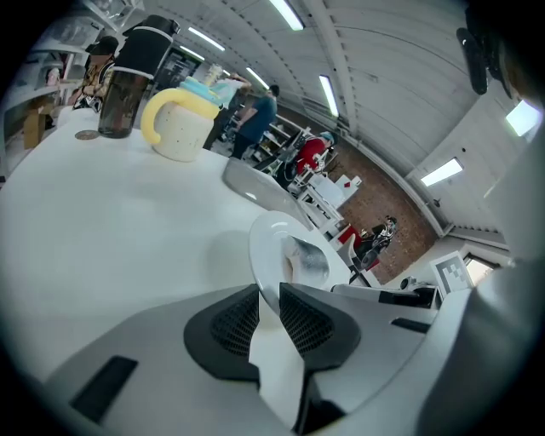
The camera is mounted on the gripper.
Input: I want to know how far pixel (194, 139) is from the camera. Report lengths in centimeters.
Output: ~22.5 centimeters
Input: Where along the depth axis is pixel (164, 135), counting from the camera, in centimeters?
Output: ~18.5 centimeters
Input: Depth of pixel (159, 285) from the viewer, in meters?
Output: ~0.091 meters
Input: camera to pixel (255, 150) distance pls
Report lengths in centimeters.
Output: ~407.5 centimeters
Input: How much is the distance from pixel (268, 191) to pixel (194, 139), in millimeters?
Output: ~289 millimeters
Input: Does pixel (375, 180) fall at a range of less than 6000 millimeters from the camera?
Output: yep
